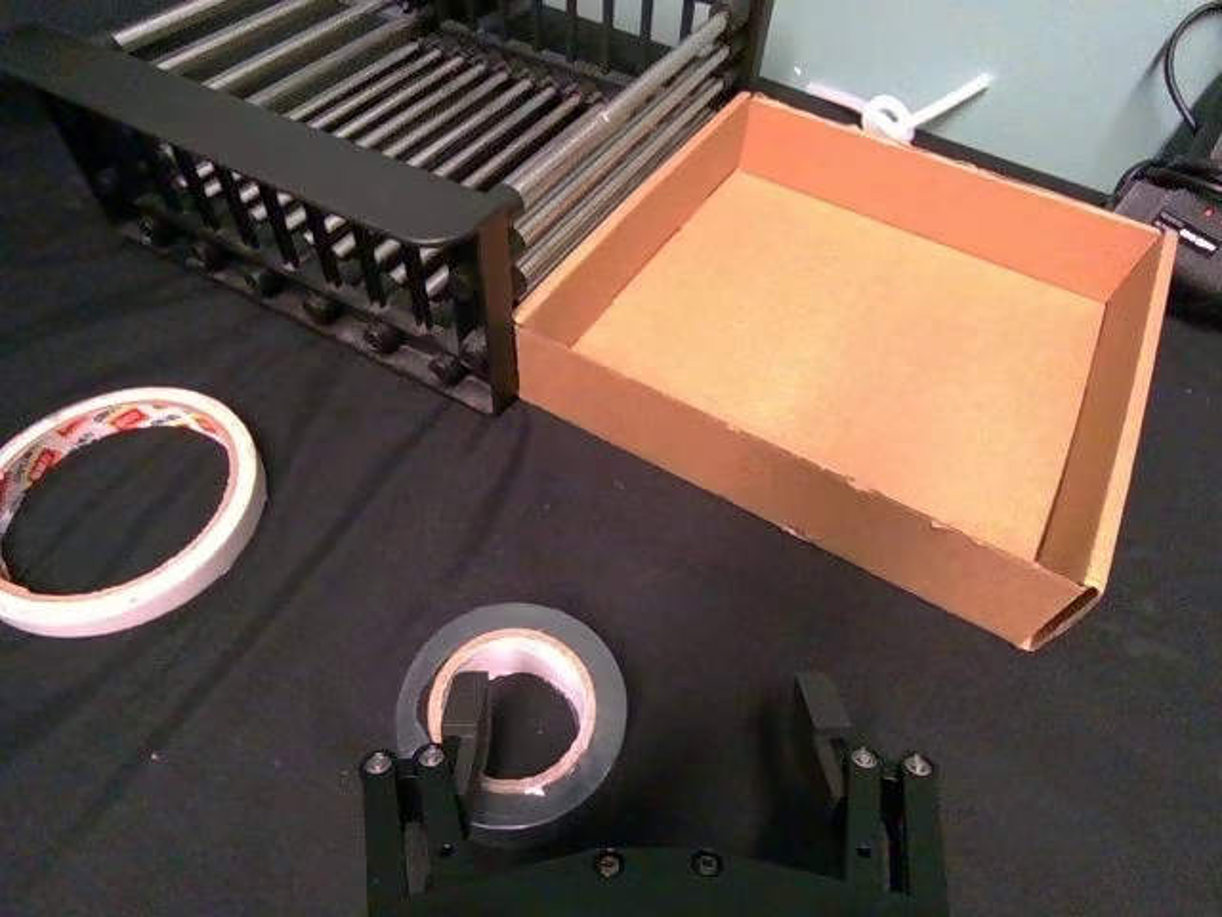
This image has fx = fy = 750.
Would the tan-brown cardboard tray go between two walls 300 mm apart? Return a boolean.
True
In terms of depth, which comes first from the camera: the white tape at 111,610 or the tan-brown cardboard tray?
The white tape.
